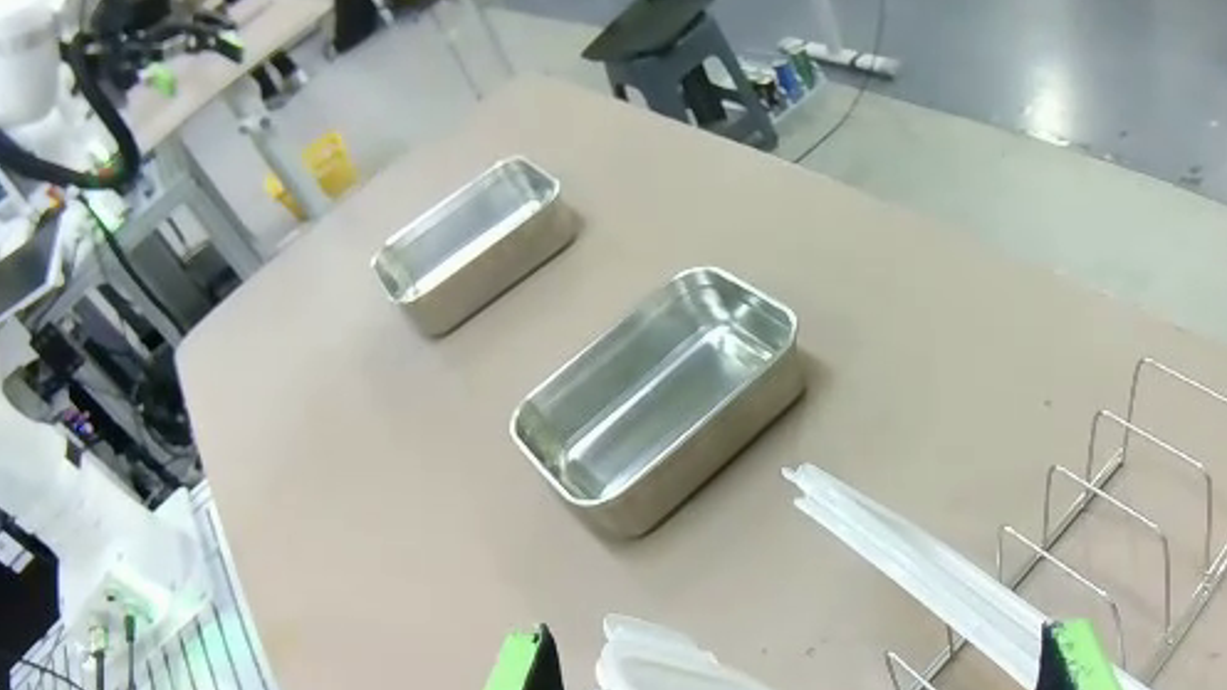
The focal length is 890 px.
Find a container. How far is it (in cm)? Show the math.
Location: (664, 396)
Edge pixels: (559, 490), (770, 300)
Apparent span = √((770 - 559)² + (490 - 300)²) = 284 px
Physical span ≈ 19.1 cm
Distance = focal length · physical span / apparent span = 890 · 19.1 / 284 = 59.9 cm
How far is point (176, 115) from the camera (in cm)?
217.4
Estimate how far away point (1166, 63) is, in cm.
217.5
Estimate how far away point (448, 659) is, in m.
0.545
